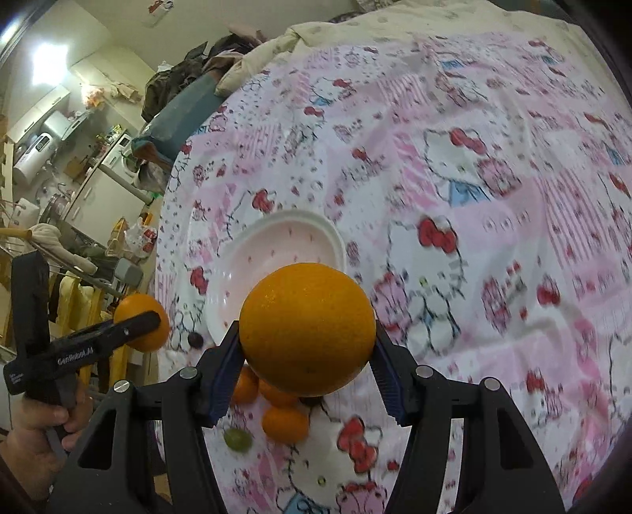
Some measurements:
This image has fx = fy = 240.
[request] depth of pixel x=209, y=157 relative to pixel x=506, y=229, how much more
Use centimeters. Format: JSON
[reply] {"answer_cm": 29.4}
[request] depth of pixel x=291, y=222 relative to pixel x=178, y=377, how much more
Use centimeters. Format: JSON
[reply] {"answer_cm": 24.5}
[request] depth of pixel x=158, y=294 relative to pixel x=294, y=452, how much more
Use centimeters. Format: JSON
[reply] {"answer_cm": 24.0}
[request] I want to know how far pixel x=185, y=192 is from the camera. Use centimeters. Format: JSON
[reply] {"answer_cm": 46.4}
